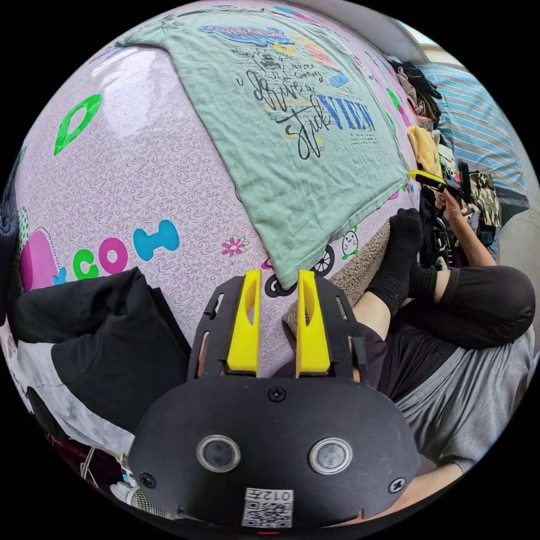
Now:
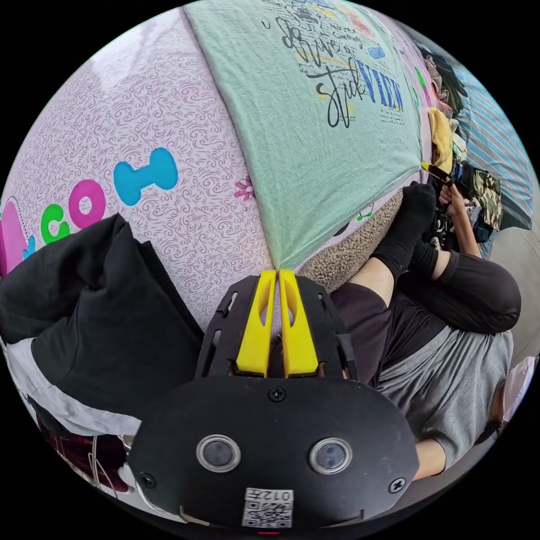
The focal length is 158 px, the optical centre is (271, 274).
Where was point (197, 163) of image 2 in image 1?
[192, 231]
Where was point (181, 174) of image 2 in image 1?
[181, 239]
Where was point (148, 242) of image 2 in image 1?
[158, 288]
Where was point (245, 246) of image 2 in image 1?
hidden
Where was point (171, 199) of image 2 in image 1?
[175, 258]
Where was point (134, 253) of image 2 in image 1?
[147, 295]
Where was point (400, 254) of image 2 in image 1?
[394, 284]
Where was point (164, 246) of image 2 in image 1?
[170, 292]
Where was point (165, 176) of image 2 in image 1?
[170, 241]
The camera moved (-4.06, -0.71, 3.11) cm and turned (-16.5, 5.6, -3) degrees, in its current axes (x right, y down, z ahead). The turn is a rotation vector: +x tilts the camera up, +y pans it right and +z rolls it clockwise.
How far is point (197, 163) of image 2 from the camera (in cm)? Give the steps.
In image 1: (192, 231)
Lens distortion: too large to triangulate
Depth by eye ≈ 10.2 cm
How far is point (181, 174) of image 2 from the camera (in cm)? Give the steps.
In image 1: (181, 239)
Lens distortion: too large to triangulate
Depth by eye ≈ 10.0 cm
